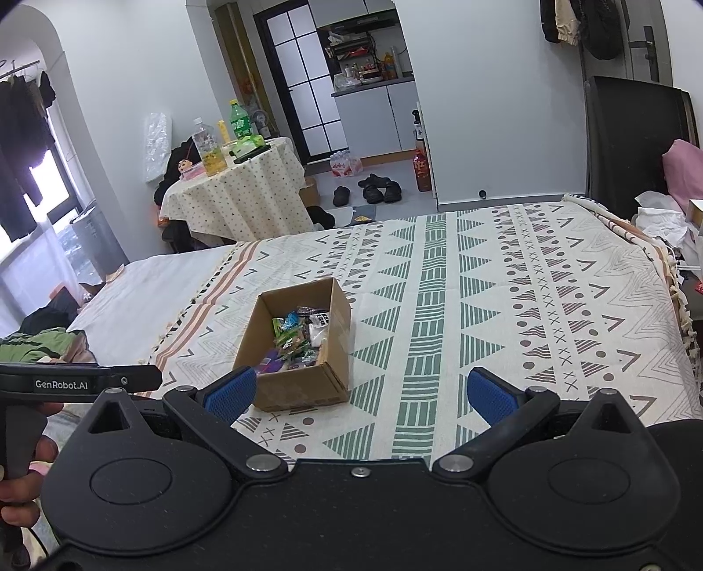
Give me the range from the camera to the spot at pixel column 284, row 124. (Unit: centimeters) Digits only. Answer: 328.6
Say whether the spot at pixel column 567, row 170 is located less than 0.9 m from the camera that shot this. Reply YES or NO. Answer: NO
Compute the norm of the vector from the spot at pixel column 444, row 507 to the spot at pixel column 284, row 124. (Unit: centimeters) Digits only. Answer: 383.8
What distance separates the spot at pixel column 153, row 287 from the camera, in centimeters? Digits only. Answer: 101.6
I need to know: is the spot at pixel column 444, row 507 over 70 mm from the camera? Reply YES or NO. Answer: NO
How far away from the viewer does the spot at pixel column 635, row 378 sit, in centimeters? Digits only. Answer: 32.8
